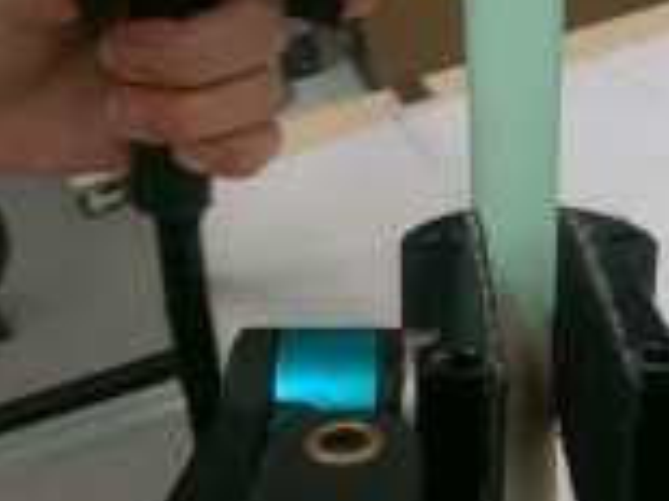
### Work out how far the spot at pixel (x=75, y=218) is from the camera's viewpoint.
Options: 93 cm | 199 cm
199 cm

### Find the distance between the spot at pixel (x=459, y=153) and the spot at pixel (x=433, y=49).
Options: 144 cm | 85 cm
144 cm

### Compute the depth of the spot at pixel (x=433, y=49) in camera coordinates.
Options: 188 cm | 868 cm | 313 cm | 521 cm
188 cm

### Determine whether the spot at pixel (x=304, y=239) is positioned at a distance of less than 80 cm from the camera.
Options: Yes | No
Yes

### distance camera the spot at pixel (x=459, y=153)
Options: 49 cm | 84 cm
49 cm

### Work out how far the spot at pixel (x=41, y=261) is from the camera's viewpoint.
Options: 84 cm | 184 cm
184 cm

